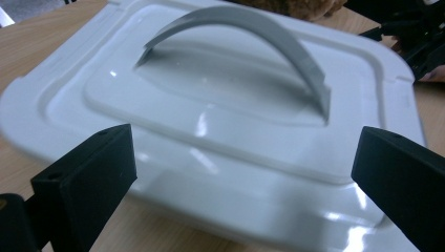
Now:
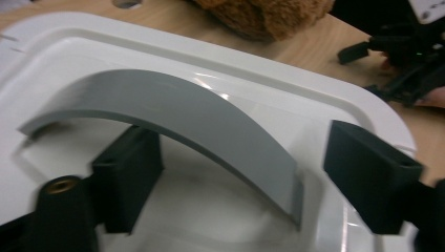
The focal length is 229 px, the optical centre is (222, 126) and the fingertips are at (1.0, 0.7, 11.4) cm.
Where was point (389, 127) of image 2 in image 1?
[395, 63]
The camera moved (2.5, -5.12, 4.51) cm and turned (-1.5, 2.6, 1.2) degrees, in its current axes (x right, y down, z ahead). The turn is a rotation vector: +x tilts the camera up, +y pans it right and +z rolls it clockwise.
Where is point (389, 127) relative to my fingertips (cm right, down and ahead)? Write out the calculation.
In image 1: (395, 63)
Lens distortion: small
Without the rotation = (395, 63) rotated by (1.5, -2.6, -1.2) degrees = (379, 55)
Disparity in y = 55 - 127 = -72 px
Pixels from centre = 55 - 126 = -71 px
Depth = (focal length × move down - pixels from centre × move ahead) / disparity = (229 × (-5.12) - (-71) × 4.51) / (-72) = (-1172.48 - (-320.21)) / (-72) = -852.27 / (-72) = 11.8 cm
Right of the camera = (x - centre x) × depth / focal length = (389 - 222) × 11.8 / 229 = 8.6 cm
Down from the camera = (y - centre y) × depth / focal length = (127 - 126) × 11.8 / 229 = 0.1 cm
Offset = (right, down, depth) - fingertips = (8.6, 0.1, 11.8) - (1.0, 0.7, 11.4) = (7.6, -0.6, 0.4) cm
If I closed now, would that point be between the fingertips? no
